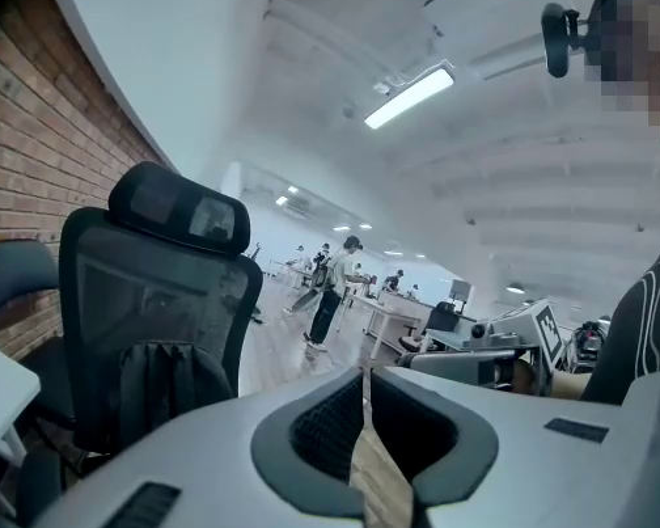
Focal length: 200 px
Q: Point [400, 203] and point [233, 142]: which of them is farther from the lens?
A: point [400, 203]
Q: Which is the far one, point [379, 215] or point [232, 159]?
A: point [379, 215]
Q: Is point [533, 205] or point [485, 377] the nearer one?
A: point [485, 377]
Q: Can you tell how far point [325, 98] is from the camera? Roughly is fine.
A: 212 centimetres
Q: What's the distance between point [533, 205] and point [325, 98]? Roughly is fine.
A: 379 centimetres
